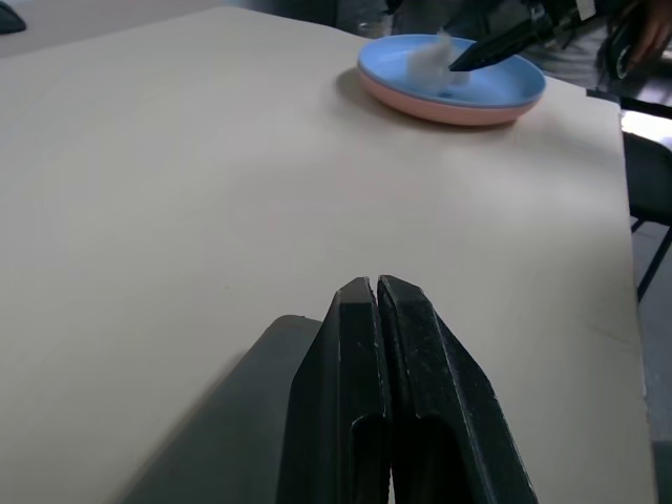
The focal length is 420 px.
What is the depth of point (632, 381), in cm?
19.1
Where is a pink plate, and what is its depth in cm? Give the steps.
Position in the image: (433, 110)
Opposite edges: (366, 90), (519, 117)
Size in pixels = √((519 − 366)² + (117 − 90)²) = 155 px
True size ≈ 14.3 cm
Distance = focal length × true size / size in pixels = 420 × 14.3 / 155 = 38.7 cm
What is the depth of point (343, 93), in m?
0.412
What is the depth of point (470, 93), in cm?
42.4
